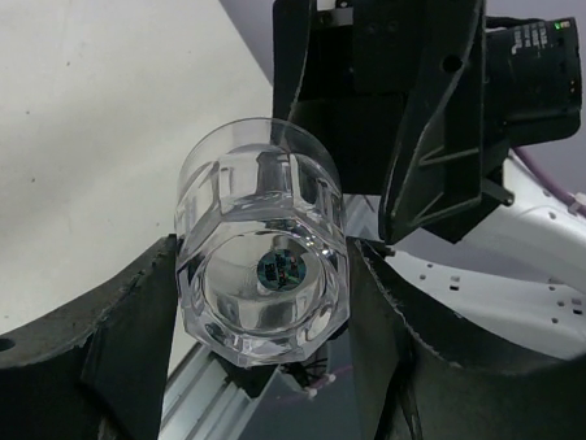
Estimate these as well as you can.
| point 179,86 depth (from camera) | 582 mm |
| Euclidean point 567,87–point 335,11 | 132 mm |
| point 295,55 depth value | 239 mm |
